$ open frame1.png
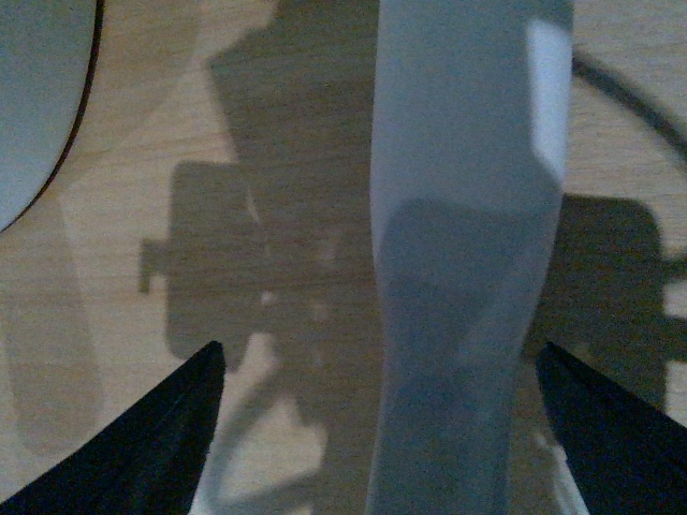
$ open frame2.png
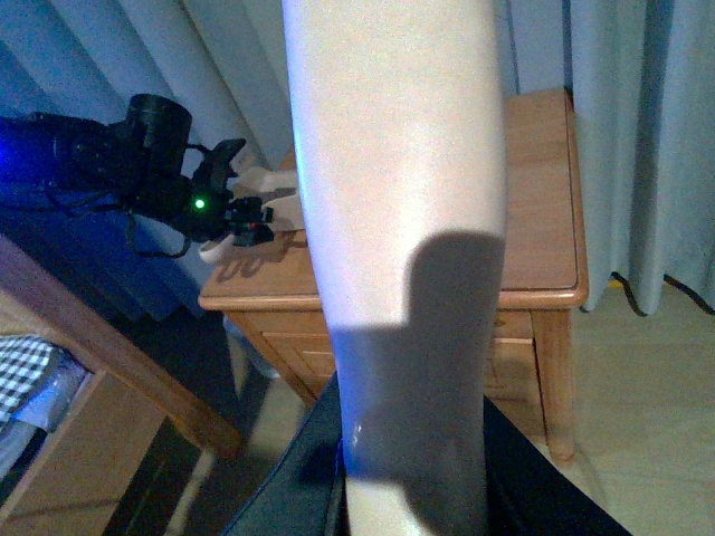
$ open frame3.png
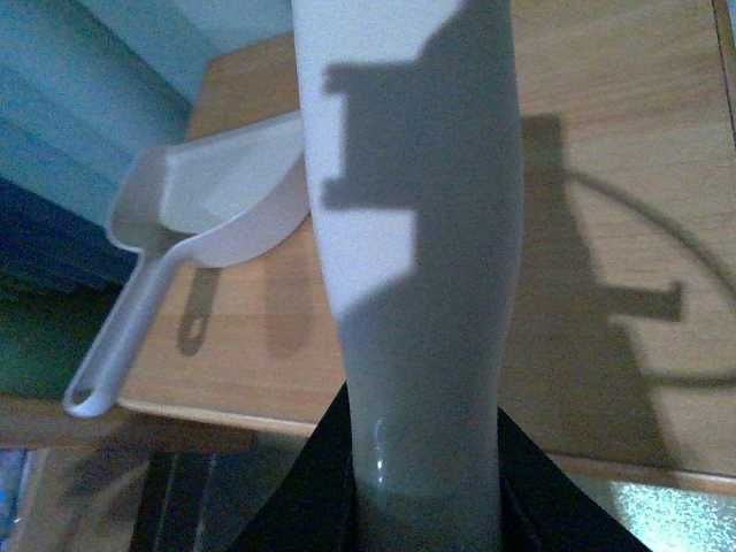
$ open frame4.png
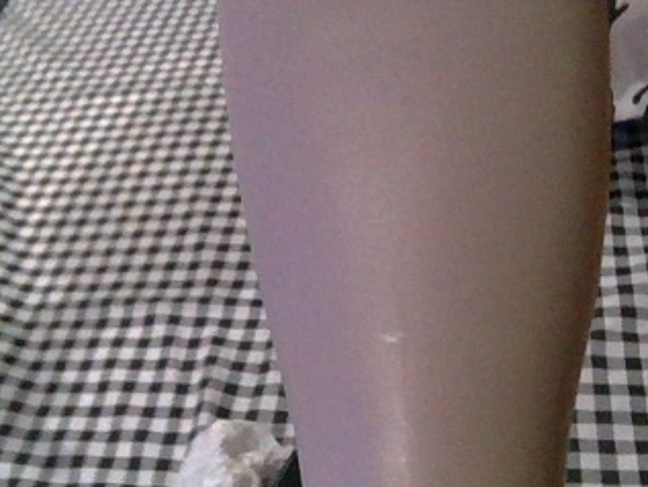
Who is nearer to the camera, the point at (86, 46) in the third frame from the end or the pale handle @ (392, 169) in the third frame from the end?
The pale handle @ (392, 169) in the third frame from the end sits closer.
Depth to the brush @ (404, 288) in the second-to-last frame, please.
I'd estimate 2.7 inches.
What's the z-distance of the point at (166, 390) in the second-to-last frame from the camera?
15.2 inches or so.
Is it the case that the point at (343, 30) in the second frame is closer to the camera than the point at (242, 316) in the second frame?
Yes.
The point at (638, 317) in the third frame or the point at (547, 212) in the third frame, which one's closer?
Closer: the point at (638, 317) in the third frame
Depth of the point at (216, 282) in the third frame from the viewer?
It's about 15.8 inches away.
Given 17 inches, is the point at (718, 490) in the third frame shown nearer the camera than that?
Yes.
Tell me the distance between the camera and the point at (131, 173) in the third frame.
Looks like 16.9 inches.
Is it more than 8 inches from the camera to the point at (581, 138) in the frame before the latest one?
Yes.
